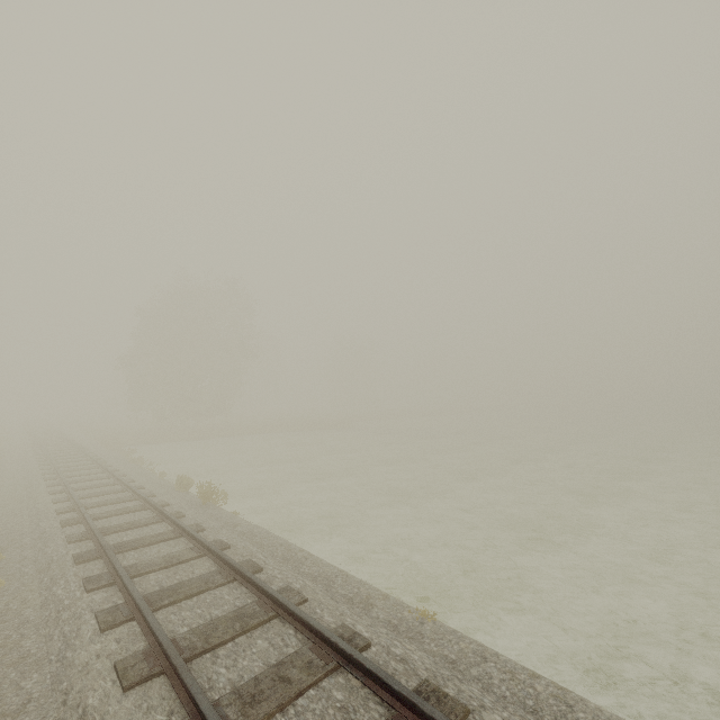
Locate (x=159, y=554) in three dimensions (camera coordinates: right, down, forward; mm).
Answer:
(-4197, 4056, 7523)

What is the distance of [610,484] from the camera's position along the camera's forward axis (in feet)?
56.3

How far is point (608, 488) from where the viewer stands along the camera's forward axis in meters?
16.5

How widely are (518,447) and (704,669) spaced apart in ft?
72.4

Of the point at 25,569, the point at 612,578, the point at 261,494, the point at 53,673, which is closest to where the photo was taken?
the point at 53,673

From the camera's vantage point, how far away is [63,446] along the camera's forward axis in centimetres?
2422

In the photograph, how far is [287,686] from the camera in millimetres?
4000

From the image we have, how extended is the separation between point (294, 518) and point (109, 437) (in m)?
25.2

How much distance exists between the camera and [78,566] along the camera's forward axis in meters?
7.03

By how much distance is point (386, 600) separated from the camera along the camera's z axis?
237 inches

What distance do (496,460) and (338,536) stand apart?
14.5 meters

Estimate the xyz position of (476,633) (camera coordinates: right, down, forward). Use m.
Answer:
(2.22, 5.22, 6.86)

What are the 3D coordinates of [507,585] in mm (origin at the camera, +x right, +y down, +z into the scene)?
(3512, 5355, 8547)

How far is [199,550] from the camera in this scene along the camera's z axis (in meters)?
7.51

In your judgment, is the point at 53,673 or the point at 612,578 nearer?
the point at 53,673

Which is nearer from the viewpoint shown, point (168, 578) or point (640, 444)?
point (168, 578)

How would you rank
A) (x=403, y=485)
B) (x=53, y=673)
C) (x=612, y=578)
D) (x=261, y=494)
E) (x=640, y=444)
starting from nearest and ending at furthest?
(x=53, y=673)
(x=612, y=578)
(x=261, y=494)
(x=403, y=485)
(x=640, y=444)

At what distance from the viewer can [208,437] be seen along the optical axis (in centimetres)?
3347

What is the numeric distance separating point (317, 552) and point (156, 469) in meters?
15.7

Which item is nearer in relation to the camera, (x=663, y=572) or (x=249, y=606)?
(x=249, y=606)
